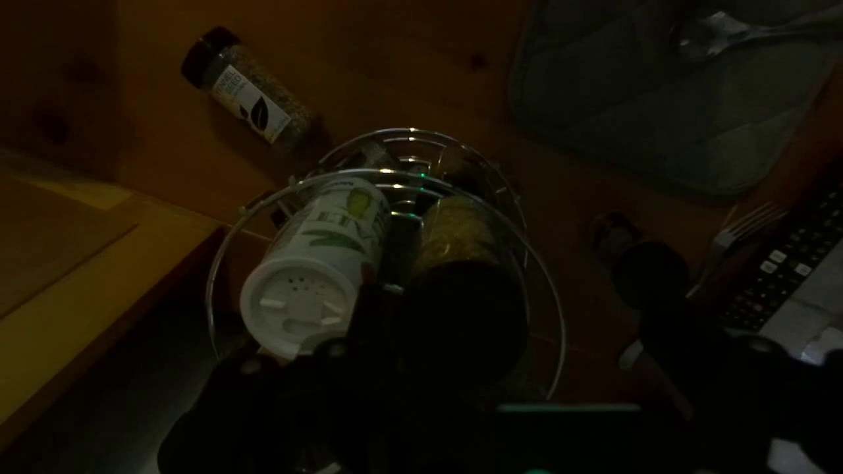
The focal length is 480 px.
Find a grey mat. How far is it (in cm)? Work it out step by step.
Position in the image: (658, 112)
Opposite edges: (508, 97), (815, 97)
Span in the image = 815 − 508 = 307 px
True span ≈ 21.2 cm
Distance from the camera = focal length × true span ÷ span in the image = 480 × 21.2 ÷ 307 = 33.1 cm
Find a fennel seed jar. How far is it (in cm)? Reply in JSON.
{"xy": [253, 95], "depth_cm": 32.6}
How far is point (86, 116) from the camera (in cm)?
38.3
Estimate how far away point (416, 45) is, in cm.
34.8
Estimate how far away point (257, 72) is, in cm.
33.4
